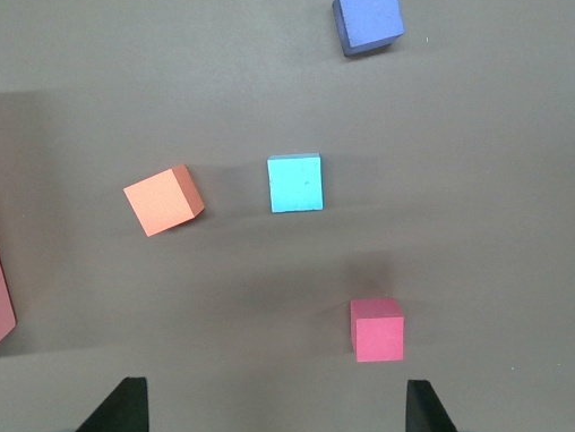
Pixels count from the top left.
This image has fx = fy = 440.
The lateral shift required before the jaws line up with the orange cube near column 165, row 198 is 148 millimeters to the left.
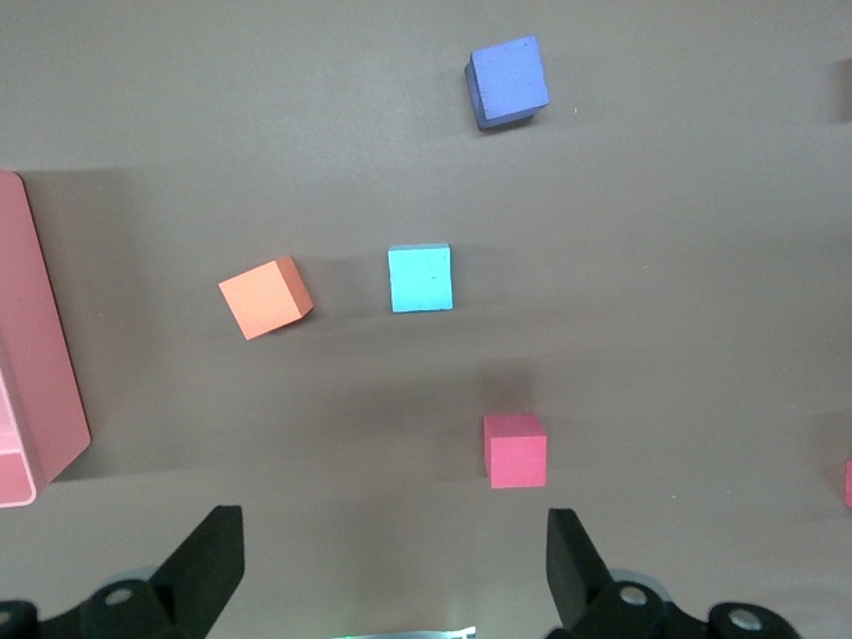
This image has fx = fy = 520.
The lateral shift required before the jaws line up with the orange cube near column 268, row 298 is 144 millimeters to the left.
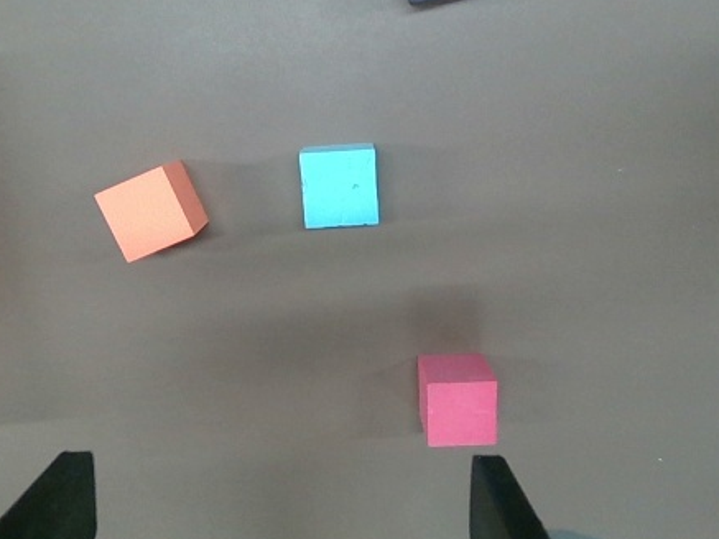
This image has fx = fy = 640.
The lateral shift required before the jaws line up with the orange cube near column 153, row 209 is 125 millimeters to the left.
